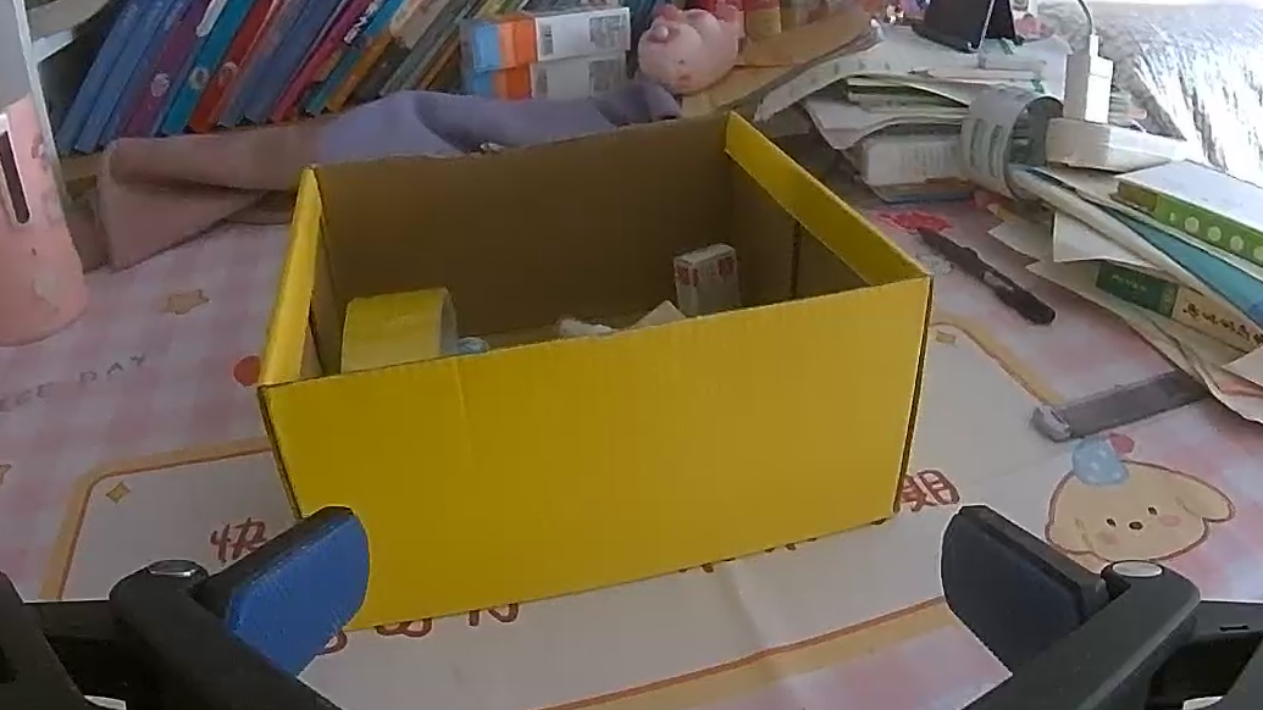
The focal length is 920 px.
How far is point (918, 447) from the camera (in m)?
0.424
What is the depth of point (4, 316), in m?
0.516
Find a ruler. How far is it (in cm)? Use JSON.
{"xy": [1122, 405], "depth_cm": 44.1}
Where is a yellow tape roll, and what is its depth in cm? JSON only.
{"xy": [395, 329], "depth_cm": 37.8}
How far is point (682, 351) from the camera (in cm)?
30.7
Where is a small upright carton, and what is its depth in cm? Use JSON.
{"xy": [709, 277], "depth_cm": 48.4}
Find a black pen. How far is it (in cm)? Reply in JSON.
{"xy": [987, 277], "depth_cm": 55.9}
